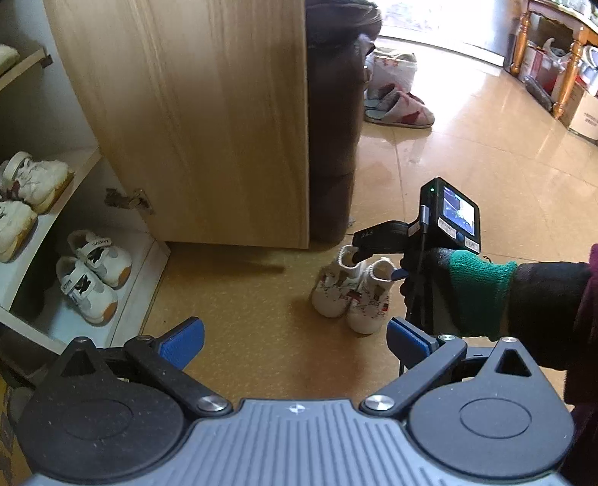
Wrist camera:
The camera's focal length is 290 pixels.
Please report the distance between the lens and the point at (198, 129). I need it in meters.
0.303 m
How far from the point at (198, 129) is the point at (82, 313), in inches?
14.2 in
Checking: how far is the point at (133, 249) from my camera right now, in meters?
0.472 m
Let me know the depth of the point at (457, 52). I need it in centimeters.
159.9 cm
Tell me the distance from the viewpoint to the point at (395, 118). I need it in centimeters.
83.3 cm
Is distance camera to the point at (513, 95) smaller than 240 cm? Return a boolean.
true
